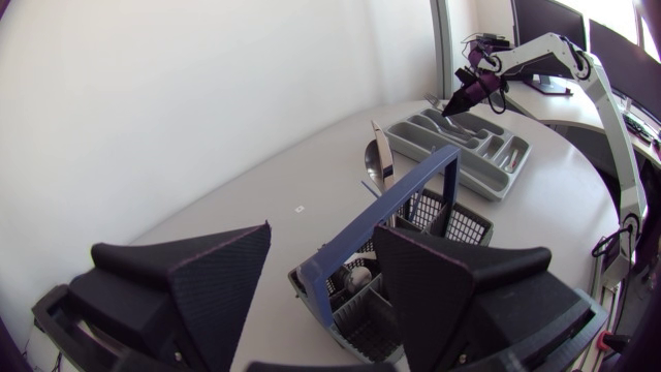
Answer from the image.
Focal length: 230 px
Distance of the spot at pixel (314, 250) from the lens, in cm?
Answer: 41.1 cm or so.
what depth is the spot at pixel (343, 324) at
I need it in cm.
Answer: The depth is 22.2 cm.
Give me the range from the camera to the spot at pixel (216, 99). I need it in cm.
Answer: 57.9 cm, roughly.
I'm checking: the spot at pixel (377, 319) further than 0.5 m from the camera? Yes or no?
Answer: no
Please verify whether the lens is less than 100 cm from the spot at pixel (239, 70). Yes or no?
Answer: yes
